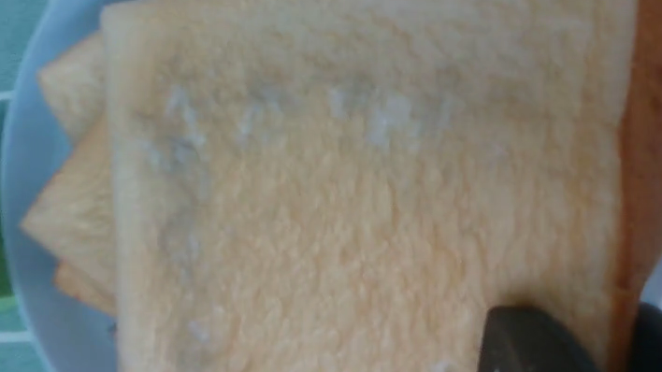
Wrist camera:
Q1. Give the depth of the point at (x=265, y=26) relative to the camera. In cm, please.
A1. 13.2 centimetres.

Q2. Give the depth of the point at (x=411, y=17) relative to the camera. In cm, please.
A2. 12.2 centimetres.

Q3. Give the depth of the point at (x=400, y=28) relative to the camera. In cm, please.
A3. 12.3 centimetres.

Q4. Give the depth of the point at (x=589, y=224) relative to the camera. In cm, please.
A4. 11.0 centimetres.

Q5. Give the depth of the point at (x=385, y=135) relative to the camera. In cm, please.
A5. 12.3 centimetres.

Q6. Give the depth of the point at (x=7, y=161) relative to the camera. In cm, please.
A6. 24.3 centimetres.

